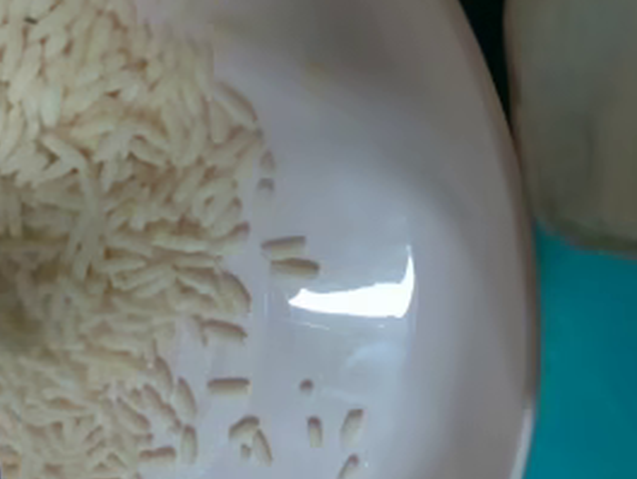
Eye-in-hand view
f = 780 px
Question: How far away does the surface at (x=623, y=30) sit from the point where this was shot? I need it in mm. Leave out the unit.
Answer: 63

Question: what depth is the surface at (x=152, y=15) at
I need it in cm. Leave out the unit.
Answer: 9.6

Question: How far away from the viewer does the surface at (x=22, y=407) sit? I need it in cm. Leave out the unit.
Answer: 12.5

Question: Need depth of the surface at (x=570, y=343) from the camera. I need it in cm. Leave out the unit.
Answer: 11.1

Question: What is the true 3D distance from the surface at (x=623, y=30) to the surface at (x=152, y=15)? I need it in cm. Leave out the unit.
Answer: 5.7

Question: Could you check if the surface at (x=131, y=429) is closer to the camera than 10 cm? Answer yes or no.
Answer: no

